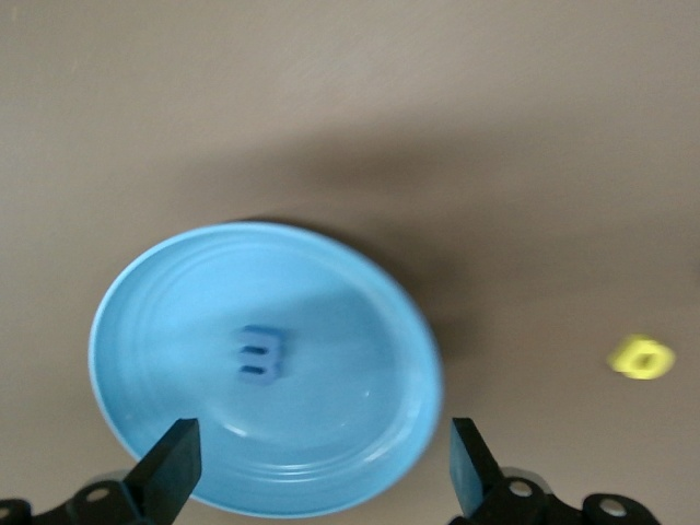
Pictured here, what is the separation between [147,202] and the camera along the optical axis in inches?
8.98

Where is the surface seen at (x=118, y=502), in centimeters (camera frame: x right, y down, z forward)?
(-5.6, 5.6, 10.0)

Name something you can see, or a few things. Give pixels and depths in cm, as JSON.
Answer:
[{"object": "blue plate", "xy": [154, 317], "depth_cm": 24.2}]

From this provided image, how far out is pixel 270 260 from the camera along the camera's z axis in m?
0.227

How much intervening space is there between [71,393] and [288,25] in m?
0.259

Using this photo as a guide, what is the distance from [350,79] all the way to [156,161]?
0.356 feet

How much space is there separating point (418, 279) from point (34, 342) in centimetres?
23.9

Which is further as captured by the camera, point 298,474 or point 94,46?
point 298,474

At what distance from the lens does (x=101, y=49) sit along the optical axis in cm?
20.2

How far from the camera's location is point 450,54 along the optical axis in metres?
0.199

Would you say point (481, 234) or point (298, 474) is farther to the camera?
point (298, 474)

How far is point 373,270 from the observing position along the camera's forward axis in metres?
0.210

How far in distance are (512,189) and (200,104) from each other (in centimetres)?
16.4

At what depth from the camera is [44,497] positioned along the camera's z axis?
1.004 ft

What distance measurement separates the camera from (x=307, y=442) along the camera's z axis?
27.2 cm

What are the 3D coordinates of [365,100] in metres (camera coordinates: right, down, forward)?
(0.006, -0.082, 0.207)

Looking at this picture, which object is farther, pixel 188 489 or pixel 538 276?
pixel 538 276

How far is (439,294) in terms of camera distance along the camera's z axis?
0.242 metres
